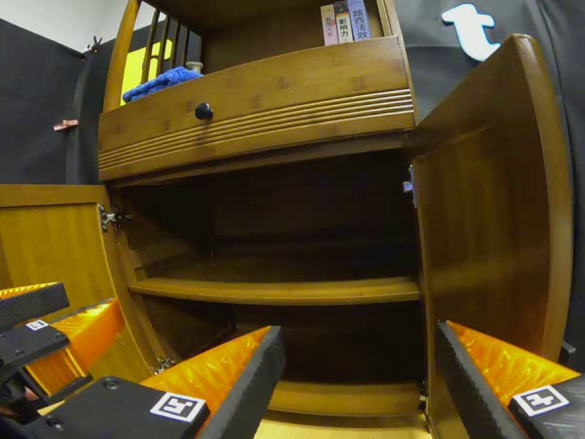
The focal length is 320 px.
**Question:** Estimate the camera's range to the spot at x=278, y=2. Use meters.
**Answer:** 0.661

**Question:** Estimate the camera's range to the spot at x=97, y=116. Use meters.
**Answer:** 1.026

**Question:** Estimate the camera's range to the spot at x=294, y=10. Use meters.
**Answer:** 0.706

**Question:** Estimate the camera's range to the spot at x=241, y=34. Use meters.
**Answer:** 0.771

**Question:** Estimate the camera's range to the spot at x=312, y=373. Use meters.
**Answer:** 0.649

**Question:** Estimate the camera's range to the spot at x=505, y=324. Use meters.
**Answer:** 0.130

